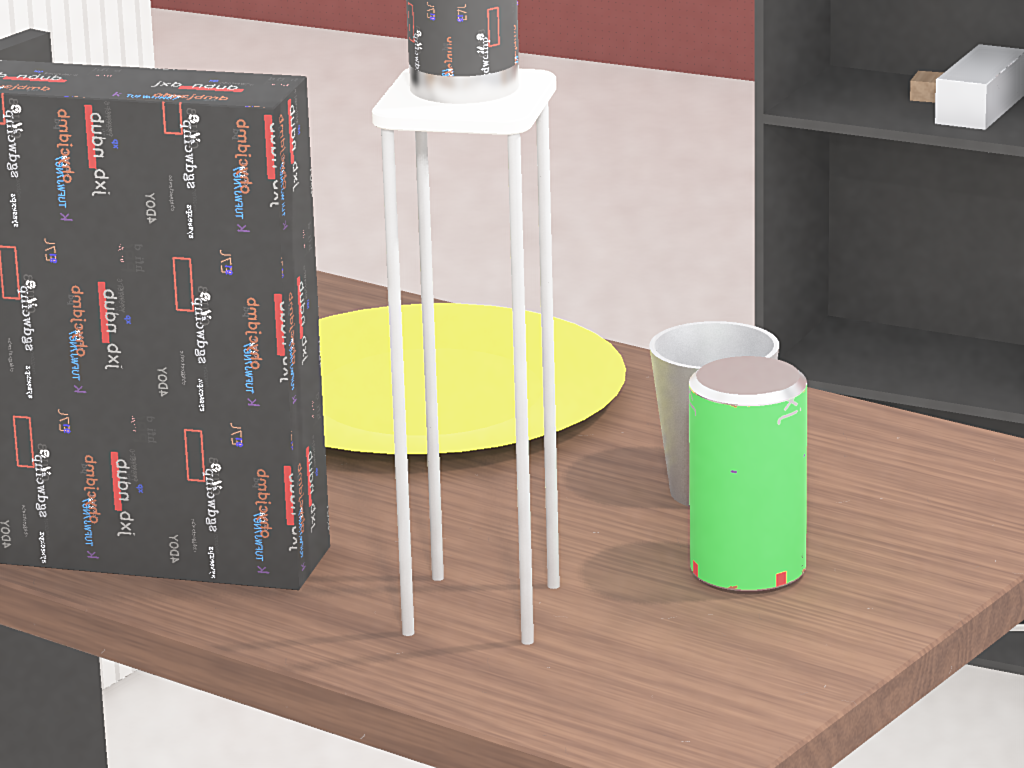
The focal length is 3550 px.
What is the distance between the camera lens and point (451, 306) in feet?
7.868

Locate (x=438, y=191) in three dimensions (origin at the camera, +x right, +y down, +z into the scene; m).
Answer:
(-0.102, -0.266, 4.909)

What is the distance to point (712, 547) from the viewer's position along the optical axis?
200.0cm

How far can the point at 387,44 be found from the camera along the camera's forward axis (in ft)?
18.260

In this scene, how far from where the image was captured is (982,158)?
3.524m

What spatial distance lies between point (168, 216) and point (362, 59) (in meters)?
3.562

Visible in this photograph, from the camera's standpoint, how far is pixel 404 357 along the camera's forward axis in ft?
7.689

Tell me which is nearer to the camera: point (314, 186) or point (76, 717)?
point (76, 717)

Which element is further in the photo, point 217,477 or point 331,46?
point 331,46

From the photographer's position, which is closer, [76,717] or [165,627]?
[165,627]

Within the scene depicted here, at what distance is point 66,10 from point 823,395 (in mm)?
1230

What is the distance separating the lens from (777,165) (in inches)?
136.85

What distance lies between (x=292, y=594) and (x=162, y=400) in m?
0.134

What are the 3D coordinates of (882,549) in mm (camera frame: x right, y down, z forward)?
(215, 96, 2058)

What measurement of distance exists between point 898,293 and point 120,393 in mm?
1729

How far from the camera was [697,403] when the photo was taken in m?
1.977

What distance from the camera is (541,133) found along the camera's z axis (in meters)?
1.917
